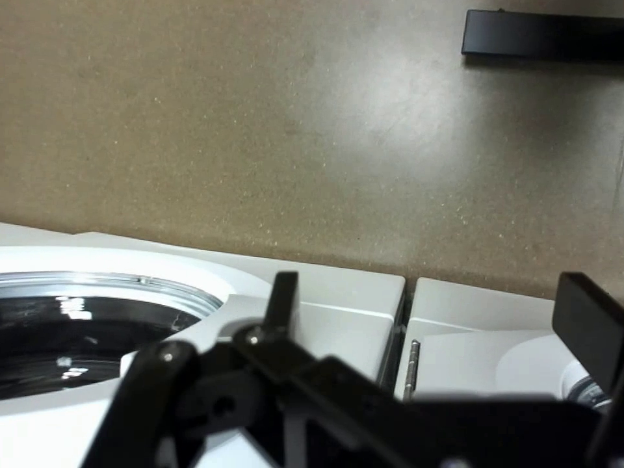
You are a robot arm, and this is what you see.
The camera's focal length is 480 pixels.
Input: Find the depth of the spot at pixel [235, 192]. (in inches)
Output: 40.5
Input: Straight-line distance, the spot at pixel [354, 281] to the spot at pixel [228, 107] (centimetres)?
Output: 46.6
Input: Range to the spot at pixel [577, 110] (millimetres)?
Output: 843
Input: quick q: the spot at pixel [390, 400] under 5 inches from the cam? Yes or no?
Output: yes
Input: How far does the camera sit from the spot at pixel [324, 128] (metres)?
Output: 0.963
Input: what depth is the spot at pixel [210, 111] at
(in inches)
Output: 40.2
